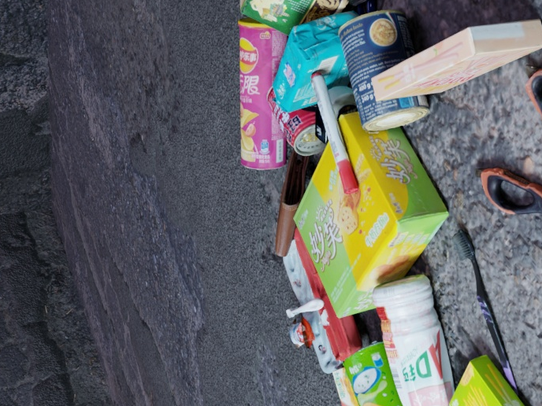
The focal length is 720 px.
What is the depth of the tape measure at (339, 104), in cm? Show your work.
Edges: (350, 87), (315, 132)
Real span parallel to the image plane: about 6.8 cm
Span in pixels = sqrt((350 - 315)^2 + (132 - 87)^2) = 57 px
Distance = focal length * real span / span in pixels = 720 * 6.8 / 57 = 85.9 cm
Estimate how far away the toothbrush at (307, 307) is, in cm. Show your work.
Edges: (287, 316), (323, 301)
Real span parallel to the image plane: about 5.5 cm
Span in pixels = sqrt((323 - 287)^2 + (316 - 301)^2) = 39 px
Distance = focal length * real span / span in pixels = 720 * 5.5 / 39 = 101.5 cm
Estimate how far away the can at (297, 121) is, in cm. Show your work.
Edges: (271, 88), (301, 155)
Real span parallel to the image plane: about 9.7 cm
Span in pixels = sqrt((301 - 271)^2 + (155 - 88)^2) = 73 px
Distance = focal length * real span / span in pixels = 720 * 9.7 / 73 = 95.7 cm
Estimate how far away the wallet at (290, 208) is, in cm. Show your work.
Edges: (301, 155), (279, 256)
Real span parallel to the image plane: about 14.4 cm
Span in pixels = sqrt((301 - 279)^2 + (256 - 155)^2) = 103 px
Distance = focal length * real span / span in pixels = 720 * 14.4 / 103 = 100.7 cm
